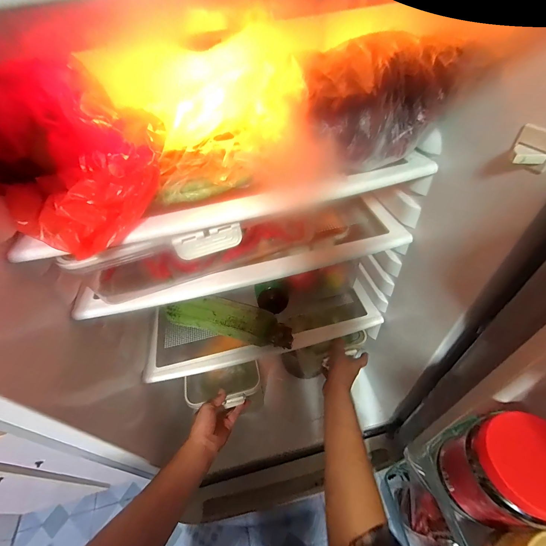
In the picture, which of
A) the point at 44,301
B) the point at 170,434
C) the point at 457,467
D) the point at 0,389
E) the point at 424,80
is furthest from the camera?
the point at 170,434

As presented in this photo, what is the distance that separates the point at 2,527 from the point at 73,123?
5.082ft

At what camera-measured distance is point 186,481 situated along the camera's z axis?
0.397 metres

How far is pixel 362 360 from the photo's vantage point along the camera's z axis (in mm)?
541

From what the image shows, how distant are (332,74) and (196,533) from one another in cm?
143.5

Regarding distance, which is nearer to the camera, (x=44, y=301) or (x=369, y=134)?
(x=369, y=134)

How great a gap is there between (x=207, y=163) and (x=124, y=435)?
0.481 meters

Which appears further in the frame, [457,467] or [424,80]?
[457,467]

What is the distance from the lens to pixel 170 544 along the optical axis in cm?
103.8

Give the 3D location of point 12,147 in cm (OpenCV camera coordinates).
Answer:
(-23.3, -11.2, 24.7)

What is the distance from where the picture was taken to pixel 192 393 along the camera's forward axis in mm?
645

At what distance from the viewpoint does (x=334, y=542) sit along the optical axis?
321mm

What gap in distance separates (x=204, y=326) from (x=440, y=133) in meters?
0.420

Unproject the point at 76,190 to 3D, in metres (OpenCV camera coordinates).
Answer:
(-0.160, -0.067, 0.224)

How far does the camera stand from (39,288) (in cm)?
29.7

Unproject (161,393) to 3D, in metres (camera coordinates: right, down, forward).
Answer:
(-0.211, 0.229, 0.526)

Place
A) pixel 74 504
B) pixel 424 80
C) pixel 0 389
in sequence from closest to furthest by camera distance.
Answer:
pixel 424 80 → pixel 0 389 → pixel 74 504

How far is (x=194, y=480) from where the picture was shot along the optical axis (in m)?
0.407

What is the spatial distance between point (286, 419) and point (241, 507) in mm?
196

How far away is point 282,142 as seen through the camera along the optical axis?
294 mm

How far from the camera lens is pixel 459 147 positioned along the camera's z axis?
0.866 feet

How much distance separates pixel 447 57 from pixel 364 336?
448mm
